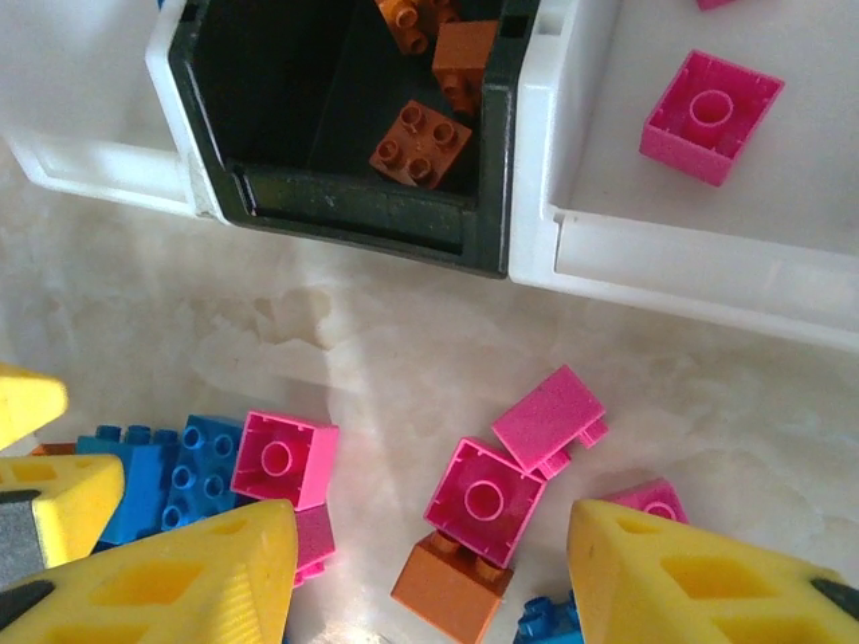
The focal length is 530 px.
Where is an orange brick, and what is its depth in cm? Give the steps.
Location: (446, 584)
Opposite edges: (406, 564), (495, 611)
Size in pixels = sqrt((495 - 406)^2 + (611 - 564)^2) = 101 px
True size: about 3.1 cm
Depth = focal length * true size / size in pixels = 530 * 3.1 / 101 = 16.3 cm
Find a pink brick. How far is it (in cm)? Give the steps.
Location: (485, 499)
Opposite edges: (463, 543), (506, 457)
Size in pixels = sqrt((506 - 463)^2 + (543 - 457)^2) = 96 px
True size: about 3.2 cm
Depth = focal length * true size / size in pixels = 530 * 3.2 / 96 = 17.7 cm
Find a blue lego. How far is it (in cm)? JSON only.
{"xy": [201, 493], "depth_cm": 21.1}
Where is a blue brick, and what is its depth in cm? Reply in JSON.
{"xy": [546, 623], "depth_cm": 16.1}
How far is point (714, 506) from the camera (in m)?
0.18
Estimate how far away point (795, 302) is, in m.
0.15
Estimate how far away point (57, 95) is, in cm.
25.0
